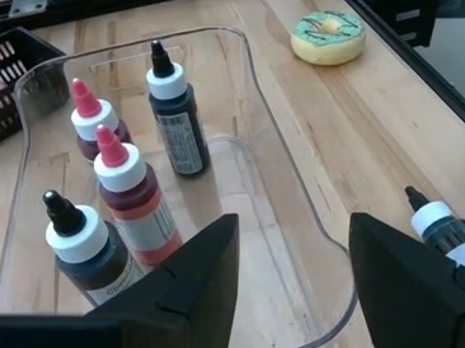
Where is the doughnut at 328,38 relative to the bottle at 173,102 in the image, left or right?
right
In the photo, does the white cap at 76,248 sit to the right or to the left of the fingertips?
left
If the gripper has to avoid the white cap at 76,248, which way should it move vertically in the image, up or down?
up
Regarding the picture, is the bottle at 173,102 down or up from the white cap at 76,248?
up
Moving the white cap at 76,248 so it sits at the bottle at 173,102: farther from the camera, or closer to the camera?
farther
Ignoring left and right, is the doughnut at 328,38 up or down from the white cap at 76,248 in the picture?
up
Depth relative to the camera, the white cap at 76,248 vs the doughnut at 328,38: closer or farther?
closer
